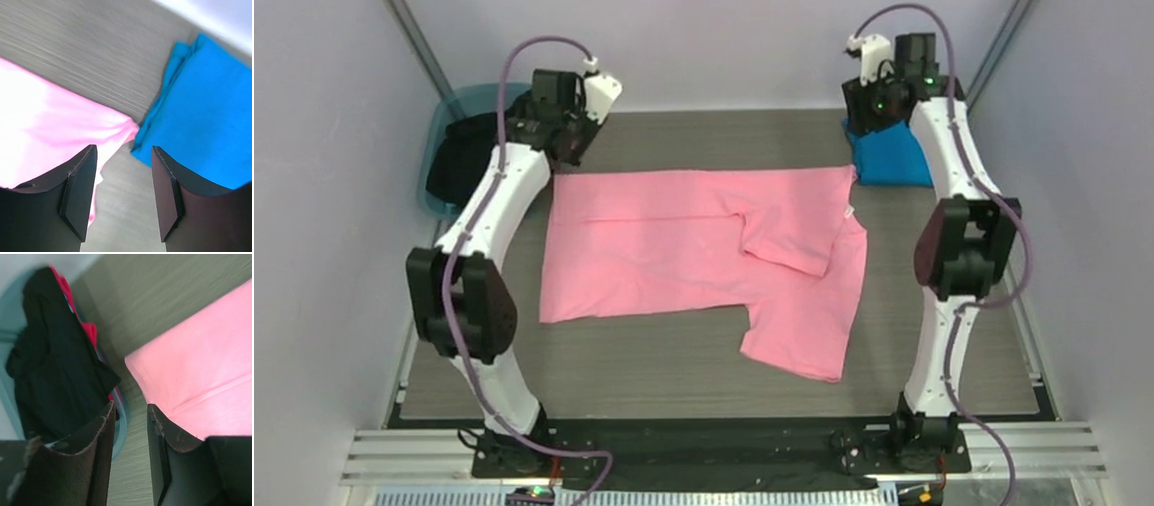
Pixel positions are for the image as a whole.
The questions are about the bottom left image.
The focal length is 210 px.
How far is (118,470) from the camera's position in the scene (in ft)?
1.343

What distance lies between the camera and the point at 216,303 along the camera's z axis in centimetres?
29.4

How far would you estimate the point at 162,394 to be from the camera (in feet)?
1.144

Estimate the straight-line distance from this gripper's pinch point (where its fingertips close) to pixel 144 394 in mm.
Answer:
219

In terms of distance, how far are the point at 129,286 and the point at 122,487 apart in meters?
0.382

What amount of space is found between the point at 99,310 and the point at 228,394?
27.2 centimetres

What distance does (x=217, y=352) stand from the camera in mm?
300

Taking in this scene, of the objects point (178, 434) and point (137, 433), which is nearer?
point (178, 434)

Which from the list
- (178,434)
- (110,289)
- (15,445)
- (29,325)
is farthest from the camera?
(110,289)

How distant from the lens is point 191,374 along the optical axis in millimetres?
322

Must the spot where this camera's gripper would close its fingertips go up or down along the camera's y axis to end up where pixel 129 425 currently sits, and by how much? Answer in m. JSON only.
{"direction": "down", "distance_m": 0.066}

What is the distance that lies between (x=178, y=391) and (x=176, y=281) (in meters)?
0.175

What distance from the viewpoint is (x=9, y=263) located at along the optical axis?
1.086 feet

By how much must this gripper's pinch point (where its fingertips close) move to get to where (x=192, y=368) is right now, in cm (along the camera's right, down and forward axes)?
(10.1, -3.8, 17.1)

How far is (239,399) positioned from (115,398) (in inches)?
7.19

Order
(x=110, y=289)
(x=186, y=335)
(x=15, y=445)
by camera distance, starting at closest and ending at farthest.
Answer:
(x=15, y=445) < (x=186, y=335) < (x=110, y=289)

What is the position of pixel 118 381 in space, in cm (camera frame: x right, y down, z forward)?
(-1.1, 0.2, 29.8)

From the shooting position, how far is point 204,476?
40 millimetres

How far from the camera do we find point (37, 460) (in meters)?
0.034

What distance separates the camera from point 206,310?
11.88 inches

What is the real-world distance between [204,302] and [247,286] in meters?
0.059

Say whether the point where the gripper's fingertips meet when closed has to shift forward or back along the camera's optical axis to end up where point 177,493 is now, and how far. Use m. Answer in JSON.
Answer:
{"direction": "back", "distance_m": 0.089}

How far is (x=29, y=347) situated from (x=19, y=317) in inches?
4.44

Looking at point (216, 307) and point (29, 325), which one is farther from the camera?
point (29, 325)

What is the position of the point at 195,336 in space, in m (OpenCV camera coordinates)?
(0.107, -0.067, 0.314)

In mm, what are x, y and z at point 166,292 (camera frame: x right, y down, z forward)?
(66, -140, 329)

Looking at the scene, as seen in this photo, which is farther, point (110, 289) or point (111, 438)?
point (110, 289)
